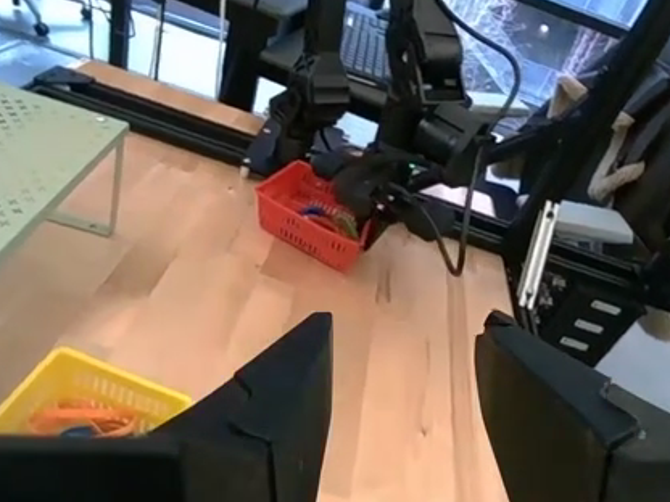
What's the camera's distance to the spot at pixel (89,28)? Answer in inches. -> 107.5
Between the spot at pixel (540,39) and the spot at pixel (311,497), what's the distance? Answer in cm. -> 296.0
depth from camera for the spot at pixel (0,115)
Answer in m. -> 0.461
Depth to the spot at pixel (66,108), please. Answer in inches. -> 19.6
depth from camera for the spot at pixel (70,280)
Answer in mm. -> 515
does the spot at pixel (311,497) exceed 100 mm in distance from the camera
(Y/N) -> N
